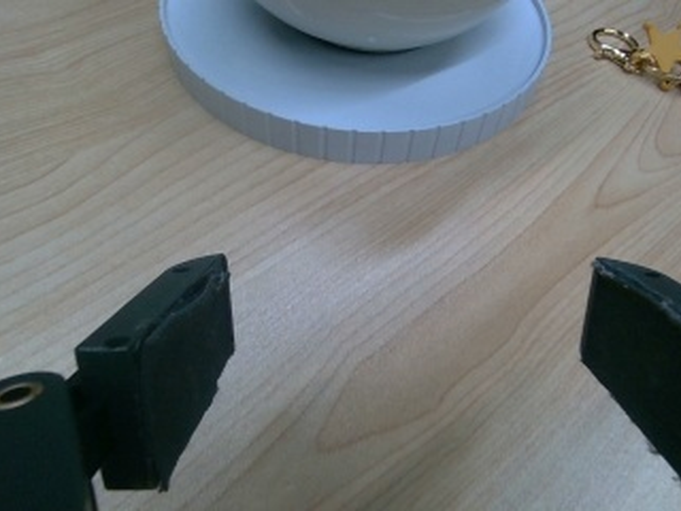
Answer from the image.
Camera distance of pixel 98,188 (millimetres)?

around 160 millimetres

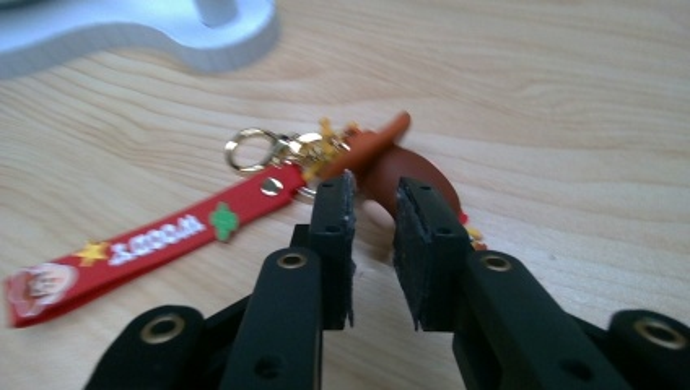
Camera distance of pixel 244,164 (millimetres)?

around 152 millimetres

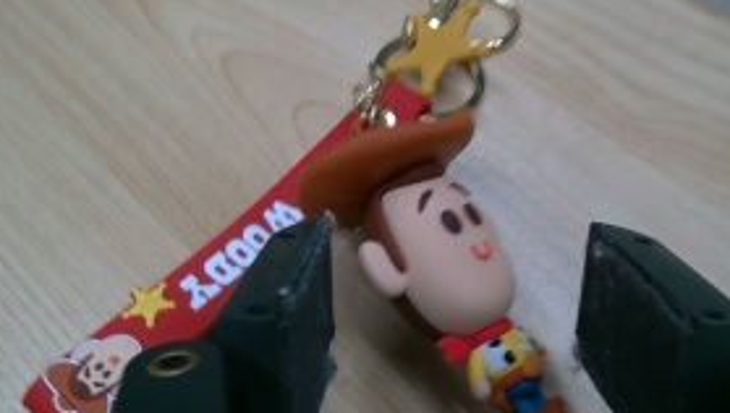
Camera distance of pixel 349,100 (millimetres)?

around 156 millimetres

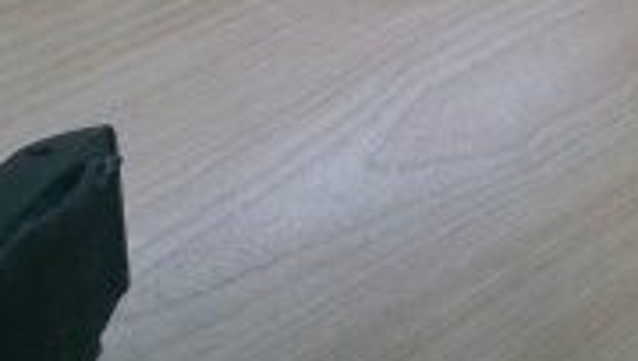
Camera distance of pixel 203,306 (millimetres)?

around 144 millimetres

